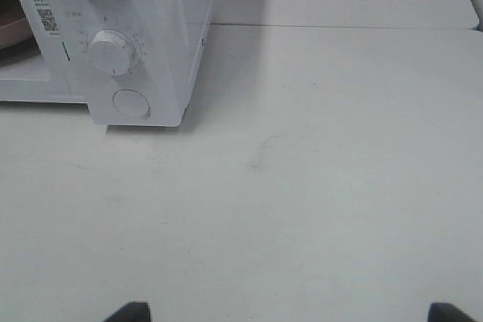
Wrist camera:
Operator: Would the button at (130, 102) go between two walls 1.9 cm apart?
a) No
b) Yes
Robot: a
Operator: In three-dimensional space, how far apart are the microwave at (123, 57) and the button at (130, 102)?
a) 3.9 cm
b) 6.4 cm
c) 17.3 cm
d) 10.5 cm
Robot: b
